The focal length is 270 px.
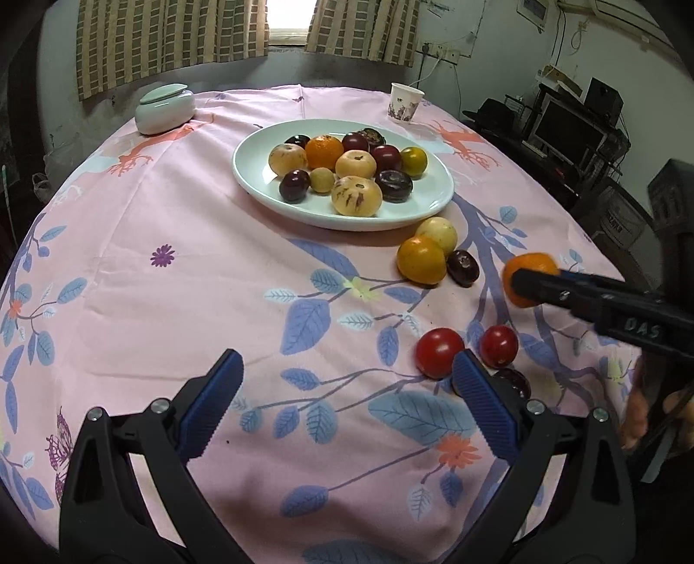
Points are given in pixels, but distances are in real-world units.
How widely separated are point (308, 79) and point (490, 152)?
0.915 metres

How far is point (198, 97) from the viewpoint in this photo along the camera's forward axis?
52.8cm

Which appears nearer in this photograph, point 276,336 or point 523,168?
point 276,336

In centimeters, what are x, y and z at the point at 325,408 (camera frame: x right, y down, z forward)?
(-1.2, 7.7, 14.1)

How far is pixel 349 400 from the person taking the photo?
0.145 m

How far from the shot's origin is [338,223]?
8.19 inches

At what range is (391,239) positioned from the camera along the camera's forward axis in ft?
0.799

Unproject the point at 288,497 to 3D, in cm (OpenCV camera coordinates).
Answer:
(-3.0, 11.5, 10.0)

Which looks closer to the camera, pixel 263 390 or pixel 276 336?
pixel 263 390

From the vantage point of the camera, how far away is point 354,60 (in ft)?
2.991

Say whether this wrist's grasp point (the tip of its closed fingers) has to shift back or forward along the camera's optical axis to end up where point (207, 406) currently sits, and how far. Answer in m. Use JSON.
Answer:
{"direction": "back", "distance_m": 0.056}

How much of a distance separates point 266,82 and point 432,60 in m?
0.802

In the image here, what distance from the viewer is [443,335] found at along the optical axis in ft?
0.515

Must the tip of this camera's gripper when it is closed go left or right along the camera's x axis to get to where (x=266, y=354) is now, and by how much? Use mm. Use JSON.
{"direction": "left", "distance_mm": 50}

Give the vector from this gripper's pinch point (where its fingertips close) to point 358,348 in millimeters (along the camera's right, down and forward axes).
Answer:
(8, 12, 37)

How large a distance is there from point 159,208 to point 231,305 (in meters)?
0.164

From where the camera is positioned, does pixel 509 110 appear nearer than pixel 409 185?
No

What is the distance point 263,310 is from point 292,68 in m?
1.175

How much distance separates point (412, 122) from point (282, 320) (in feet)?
1.721

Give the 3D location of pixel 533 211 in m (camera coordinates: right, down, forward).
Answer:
(0.287, -0.099, 0.327)

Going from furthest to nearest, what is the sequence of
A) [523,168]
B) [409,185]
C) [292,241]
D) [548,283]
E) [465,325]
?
[523,168], [409,185], [292,241], [465,325], [548,283]

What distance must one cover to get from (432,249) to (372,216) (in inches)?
3.15

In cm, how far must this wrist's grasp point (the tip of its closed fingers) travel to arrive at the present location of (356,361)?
3.7

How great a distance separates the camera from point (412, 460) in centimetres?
12.3

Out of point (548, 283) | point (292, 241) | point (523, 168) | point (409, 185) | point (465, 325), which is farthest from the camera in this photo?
point (523, 168)

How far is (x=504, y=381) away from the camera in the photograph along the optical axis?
0.081m

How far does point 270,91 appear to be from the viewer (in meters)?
0.548
